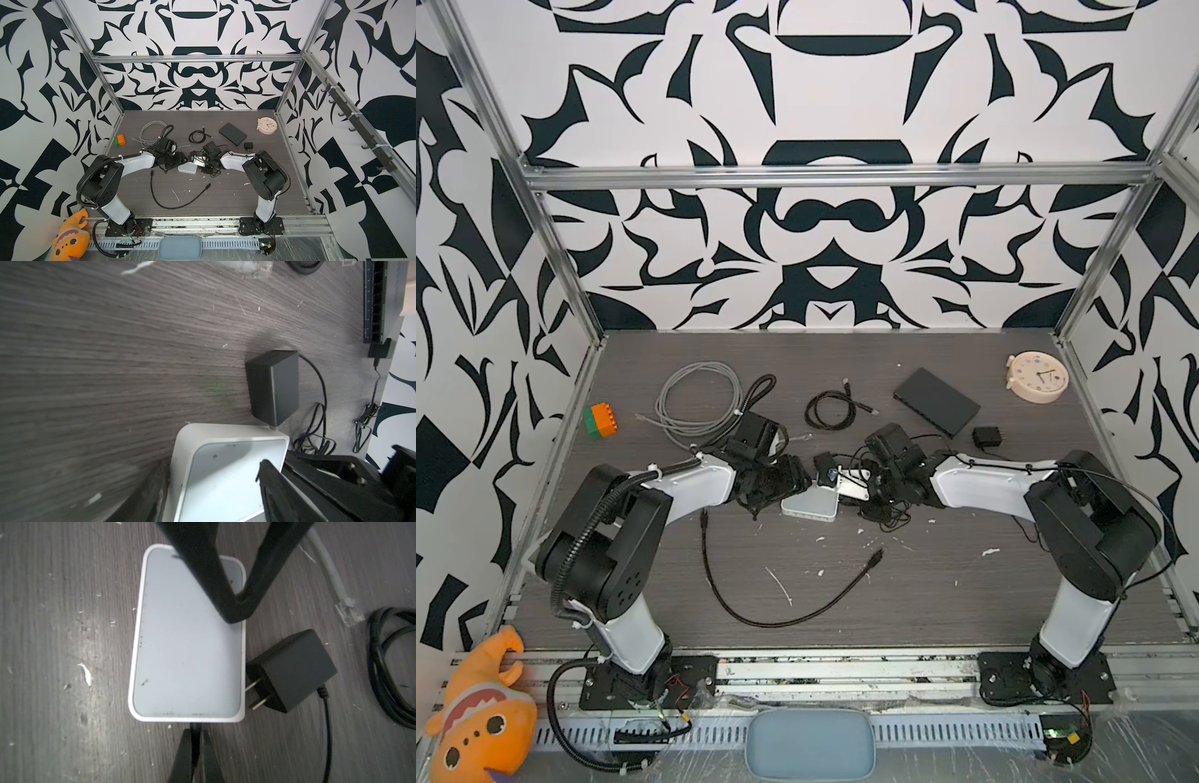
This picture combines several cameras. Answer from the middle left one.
Question: If the gripper were to line up with the black switch near x=375, y=301, would it shift left or right?
Answer: Right.

Question: Distance from the jaw tips to the black switch near x=375, y=301 along the approach axis, in inches?
Answer: About 7.4 inches.

Question: In the gripper frame, where vertically is the black switch near x=375, y=301 compared with the gripper's line of pointing, in inches?
Answer: 3.7 inches up.

